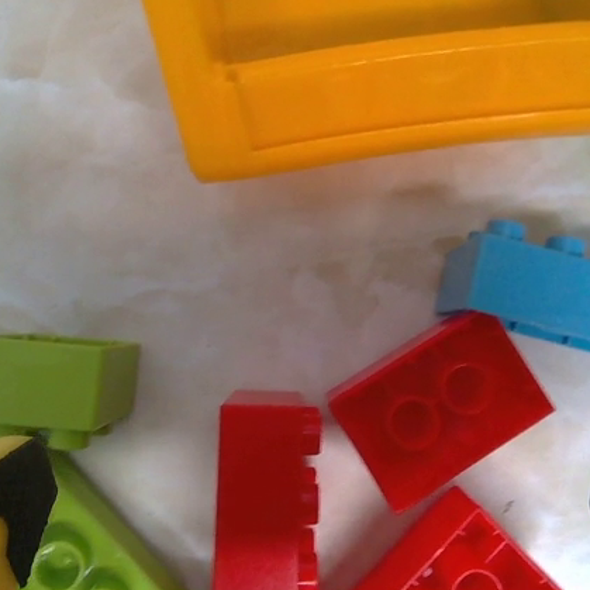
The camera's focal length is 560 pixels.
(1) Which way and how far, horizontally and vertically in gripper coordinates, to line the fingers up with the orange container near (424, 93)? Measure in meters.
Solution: The gripper should go 0.024 meters right and 0.052 meters up.
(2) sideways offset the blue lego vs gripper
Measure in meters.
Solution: Close to 0.064 meters right.
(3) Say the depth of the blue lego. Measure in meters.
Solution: I'd estimate 0.132 meters.
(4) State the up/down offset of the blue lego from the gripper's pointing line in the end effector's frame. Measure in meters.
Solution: Offset is 0.007 meters up.
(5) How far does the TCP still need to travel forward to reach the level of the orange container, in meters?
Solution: It's 0.065 meters.
